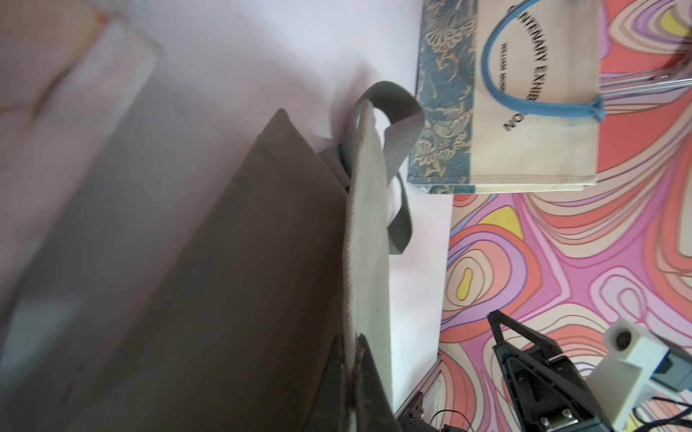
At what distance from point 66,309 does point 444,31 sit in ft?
1.80

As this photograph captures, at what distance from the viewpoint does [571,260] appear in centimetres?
60.7

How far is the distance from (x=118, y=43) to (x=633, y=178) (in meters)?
0.90

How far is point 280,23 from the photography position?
0.19 m

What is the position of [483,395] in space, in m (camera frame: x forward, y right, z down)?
(0.671, 0.376, 0.477)

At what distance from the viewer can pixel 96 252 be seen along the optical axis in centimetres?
11.5

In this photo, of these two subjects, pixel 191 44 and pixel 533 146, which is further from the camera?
pixel 533 146

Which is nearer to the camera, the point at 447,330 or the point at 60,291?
the point at 60,291

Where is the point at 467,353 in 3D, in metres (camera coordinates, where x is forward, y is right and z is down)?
(0.705, 0.350, 0.387)

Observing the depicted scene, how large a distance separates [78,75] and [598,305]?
86.7cm

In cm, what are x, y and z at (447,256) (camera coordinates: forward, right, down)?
(70.2, 28.9, 12.1)

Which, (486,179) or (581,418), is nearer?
(581,418)

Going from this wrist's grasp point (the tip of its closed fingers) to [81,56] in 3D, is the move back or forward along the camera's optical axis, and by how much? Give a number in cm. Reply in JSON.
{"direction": "back", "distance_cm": 3.3}

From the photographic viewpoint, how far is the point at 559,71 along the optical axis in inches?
13.48

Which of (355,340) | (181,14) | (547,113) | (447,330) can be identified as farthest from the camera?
(447,330)

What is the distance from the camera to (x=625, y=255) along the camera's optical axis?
0.56 meters

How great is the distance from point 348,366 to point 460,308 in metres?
0.77

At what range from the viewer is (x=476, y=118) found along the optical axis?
388 millimetres

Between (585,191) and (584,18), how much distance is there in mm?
447

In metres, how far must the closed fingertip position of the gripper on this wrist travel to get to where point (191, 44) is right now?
0.17

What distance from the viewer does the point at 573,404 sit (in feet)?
0.74

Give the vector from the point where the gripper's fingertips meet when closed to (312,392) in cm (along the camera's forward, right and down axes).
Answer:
(5.9, -2.2, 5.7)

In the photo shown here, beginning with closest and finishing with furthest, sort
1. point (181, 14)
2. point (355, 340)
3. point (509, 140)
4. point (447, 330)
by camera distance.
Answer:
point (355, 340), point (181, 14), point (509, 140), point (447, 330)

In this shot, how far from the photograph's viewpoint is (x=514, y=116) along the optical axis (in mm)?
362

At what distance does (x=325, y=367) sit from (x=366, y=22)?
0.33 m

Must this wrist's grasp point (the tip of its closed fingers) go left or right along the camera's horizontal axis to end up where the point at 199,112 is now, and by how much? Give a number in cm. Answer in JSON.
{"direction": "left", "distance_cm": 9.0}

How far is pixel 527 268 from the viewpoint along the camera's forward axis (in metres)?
0.66
